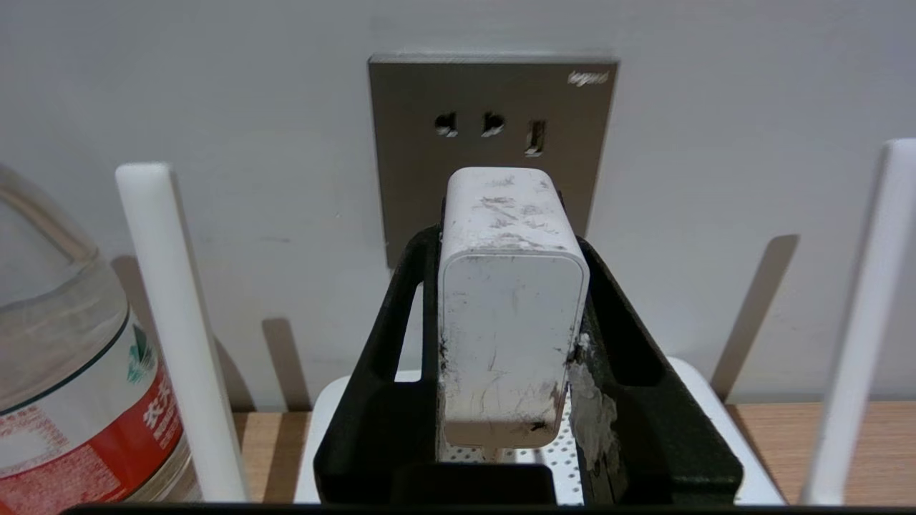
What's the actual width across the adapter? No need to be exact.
0.03m.
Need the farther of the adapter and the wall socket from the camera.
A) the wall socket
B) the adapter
A)
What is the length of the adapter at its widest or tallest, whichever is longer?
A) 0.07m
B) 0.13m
A)
